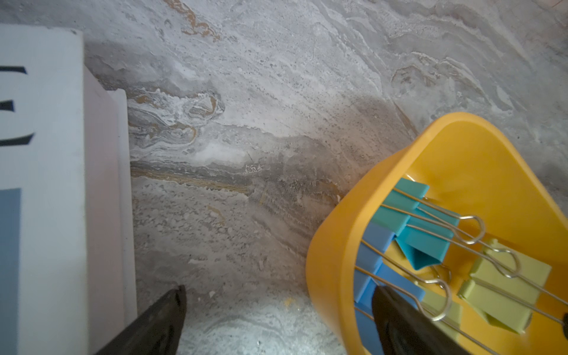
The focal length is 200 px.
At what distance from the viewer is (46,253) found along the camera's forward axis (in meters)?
0.07

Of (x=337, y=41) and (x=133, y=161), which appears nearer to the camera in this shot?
(x=133, y=161)

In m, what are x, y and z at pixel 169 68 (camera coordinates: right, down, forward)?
(-0.077, -0.072, 0.138)

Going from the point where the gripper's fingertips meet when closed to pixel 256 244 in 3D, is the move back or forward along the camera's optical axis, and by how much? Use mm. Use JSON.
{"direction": "forward", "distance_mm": 39}

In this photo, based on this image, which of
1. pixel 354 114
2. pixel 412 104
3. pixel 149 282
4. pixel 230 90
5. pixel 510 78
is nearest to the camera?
pixel 149 282

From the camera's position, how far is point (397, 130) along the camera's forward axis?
0.616ft

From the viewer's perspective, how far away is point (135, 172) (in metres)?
0.12

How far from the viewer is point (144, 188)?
0.12m

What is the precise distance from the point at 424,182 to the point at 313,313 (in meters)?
0.13

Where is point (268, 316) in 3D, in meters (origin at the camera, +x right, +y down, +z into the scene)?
(-0.008, 0.083, 0.128)

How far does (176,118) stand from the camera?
134 mm

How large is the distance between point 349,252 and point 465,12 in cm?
36.1

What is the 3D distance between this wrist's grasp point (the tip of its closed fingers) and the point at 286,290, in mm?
43

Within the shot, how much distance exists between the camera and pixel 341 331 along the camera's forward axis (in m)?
0.08

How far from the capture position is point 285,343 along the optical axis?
0.13 metres

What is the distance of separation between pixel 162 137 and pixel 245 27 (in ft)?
0.35

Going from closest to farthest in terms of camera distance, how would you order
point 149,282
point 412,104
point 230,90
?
point 149,282
point 230,90
point 412,104

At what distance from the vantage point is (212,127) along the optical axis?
5.48 inches

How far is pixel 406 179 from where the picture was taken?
0.506ft

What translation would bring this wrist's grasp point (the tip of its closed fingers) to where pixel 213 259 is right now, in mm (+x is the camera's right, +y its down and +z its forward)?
(-42, -3, 30)

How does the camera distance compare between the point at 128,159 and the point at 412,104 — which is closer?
the point at 128,159

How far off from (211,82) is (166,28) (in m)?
0.05

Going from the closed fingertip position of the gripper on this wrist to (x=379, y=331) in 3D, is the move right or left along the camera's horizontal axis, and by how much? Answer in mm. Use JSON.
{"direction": "right", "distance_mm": 45}

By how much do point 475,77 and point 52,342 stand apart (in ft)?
1.29

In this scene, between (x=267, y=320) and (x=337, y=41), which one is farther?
(x=337, y=41)

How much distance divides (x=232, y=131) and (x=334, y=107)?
3.51 inches

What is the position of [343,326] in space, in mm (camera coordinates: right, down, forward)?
(24, 52, 75)
